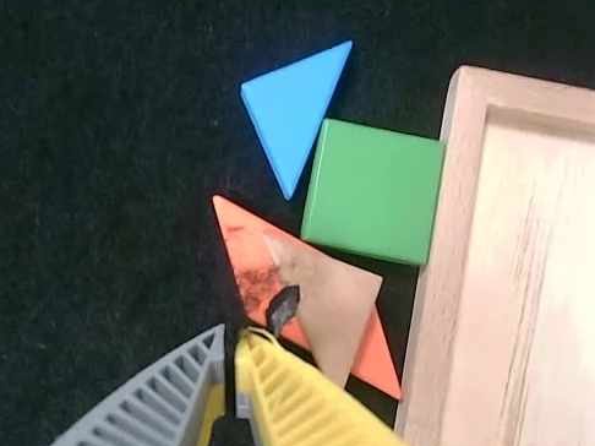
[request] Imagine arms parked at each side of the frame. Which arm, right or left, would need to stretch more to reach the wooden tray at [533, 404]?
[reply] left
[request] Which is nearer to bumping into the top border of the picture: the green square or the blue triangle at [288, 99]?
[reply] the blue triangle
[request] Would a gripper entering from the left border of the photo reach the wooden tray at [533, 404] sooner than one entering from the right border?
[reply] no
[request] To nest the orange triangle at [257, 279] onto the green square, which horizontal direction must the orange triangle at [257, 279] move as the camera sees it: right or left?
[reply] right
